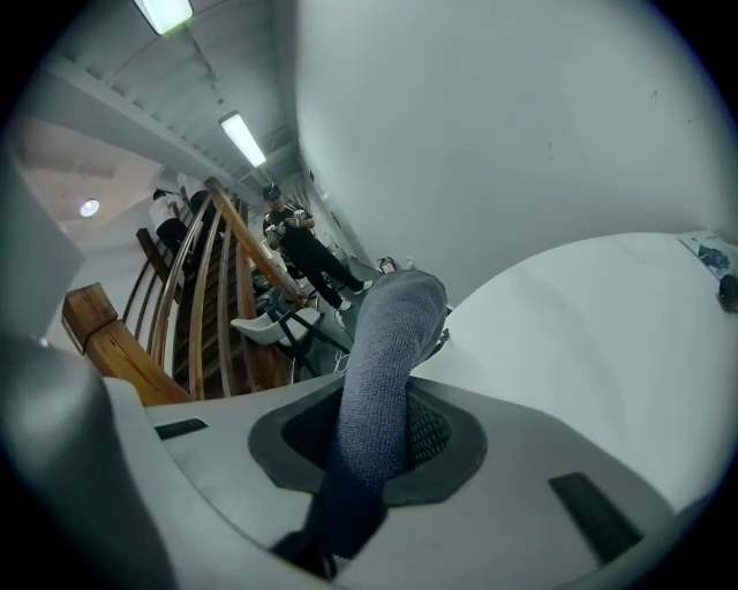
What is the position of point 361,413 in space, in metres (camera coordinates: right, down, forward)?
(-0.005, 0.059, 0.074)

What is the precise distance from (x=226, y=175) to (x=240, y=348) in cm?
256.0

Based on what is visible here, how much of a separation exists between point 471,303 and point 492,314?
37 mm

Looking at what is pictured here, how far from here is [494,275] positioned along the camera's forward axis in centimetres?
60.9

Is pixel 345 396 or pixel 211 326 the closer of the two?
pixel 345 396

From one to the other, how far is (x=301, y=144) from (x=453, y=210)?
2354 mm

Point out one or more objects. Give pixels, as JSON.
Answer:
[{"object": "knitted cloth", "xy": [386, 345]}]

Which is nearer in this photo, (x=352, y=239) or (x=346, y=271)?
(x=346, y=271)

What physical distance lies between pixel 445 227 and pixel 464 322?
2.064 ft

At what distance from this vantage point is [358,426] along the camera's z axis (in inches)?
2.80

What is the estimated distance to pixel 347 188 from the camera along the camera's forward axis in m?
1.437

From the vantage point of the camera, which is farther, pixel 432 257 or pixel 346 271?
pixel 346 271

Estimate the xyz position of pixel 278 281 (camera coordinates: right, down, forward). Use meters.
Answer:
(-1.315, -0.135, 2.289)

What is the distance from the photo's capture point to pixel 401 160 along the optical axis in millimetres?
669

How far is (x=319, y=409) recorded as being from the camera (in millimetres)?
70

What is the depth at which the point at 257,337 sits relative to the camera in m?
1.044

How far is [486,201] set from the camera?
451mm

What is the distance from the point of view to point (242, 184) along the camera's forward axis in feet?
7.825
